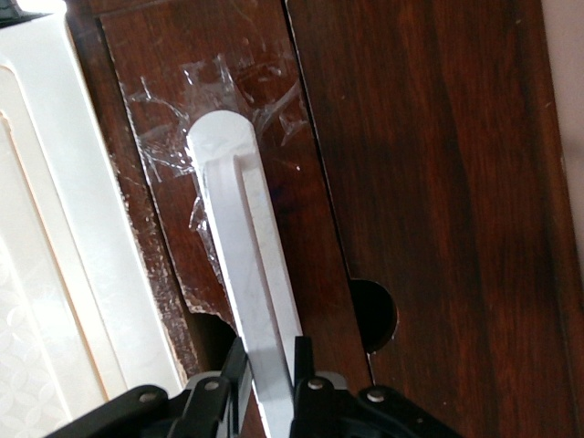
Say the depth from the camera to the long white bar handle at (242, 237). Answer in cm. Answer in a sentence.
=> Looking through the camera, the long white bar handle at (242, 237) is about 13.8 cm away.
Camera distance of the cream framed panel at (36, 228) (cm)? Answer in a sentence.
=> From the viewpoint of this photo, the cream framed panel at (36, 228) is 16.7 cm away.
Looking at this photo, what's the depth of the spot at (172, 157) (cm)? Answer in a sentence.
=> In this image, the depth of the spot at (172, 157) is roughly 16.4 cm.
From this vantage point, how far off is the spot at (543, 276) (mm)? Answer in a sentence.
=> The camera is separated from the spot at (543, 276) by 178 mm.
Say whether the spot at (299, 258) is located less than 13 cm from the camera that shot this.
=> no
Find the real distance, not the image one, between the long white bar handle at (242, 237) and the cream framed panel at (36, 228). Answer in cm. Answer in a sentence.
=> Measured point to point, the long white bar handle at (242, 237) and the cream framed panel at (36, 228) are 10.7 cm apart.
